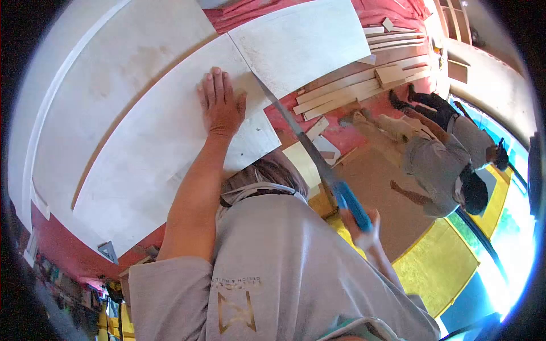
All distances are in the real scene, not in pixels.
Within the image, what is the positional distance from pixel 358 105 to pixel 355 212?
5.007 ft

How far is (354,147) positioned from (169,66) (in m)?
1.861

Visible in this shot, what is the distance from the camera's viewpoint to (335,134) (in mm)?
1637

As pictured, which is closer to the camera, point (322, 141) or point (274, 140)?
point (274, 140)

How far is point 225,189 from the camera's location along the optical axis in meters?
0.571

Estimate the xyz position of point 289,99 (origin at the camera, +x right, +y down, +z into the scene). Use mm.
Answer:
(120, -608, 1297)

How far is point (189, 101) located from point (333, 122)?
1.441 meters

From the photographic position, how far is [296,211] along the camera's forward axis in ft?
1.182

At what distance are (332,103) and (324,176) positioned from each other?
0.757 m

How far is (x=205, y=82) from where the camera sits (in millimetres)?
382

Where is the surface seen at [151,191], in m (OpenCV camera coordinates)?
(-0.426, 0.052, 0.502)

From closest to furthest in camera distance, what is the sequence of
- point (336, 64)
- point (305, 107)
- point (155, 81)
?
point (155, 81) < point (336, 64) < point (305, 107)

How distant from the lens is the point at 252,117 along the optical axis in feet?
1.685

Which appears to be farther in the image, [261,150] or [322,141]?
[322,141]

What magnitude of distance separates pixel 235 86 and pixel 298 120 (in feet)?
3.578

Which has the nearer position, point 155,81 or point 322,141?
point 155,81

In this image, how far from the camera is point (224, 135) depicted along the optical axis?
448 mm

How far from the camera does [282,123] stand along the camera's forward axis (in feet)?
4.634

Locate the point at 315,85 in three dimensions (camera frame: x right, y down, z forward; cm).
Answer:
(34.2, -76.0, 129.7)

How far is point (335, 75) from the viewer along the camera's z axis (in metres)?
1.288

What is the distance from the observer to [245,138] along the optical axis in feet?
1.781

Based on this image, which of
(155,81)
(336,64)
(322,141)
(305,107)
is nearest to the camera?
(155,81)

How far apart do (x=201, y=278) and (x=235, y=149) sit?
17.33 inches
